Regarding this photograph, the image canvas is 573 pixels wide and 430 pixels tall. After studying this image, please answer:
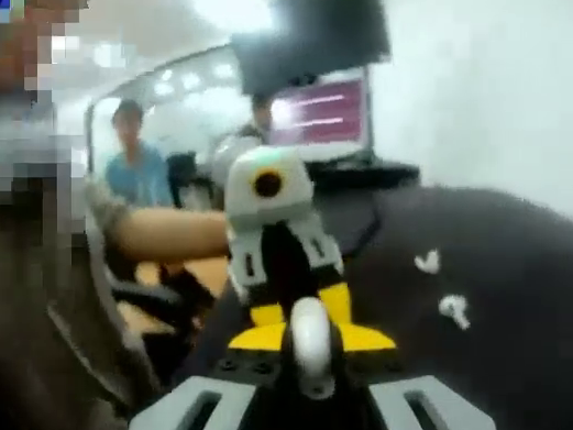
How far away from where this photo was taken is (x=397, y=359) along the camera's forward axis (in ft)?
0.211

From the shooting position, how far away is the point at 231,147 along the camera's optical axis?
0.660 feet

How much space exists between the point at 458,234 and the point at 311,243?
0.241 meters

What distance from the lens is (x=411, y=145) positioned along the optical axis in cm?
130.6

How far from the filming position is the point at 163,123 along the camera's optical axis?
9.458 ft

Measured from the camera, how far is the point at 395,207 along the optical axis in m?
0.447

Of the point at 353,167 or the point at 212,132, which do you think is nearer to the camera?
the point at 353,167

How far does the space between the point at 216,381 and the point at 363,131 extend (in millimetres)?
711

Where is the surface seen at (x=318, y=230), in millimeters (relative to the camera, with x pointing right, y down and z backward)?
(28, 13, -202)

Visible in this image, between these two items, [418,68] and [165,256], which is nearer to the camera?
[165,256]

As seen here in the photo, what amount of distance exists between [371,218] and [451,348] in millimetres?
302

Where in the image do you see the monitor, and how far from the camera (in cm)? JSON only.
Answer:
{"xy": [318, 111], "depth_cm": 74.0}

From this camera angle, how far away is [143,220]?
11.41 inches

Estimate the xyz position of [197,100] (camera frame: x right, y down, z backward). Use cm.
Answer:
(-124.0, -153.0, -272.2)

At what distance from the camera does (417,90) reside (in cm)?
106.2

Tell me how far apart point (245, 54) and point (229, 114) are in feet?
6.814

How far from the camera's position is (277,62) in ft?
2.404
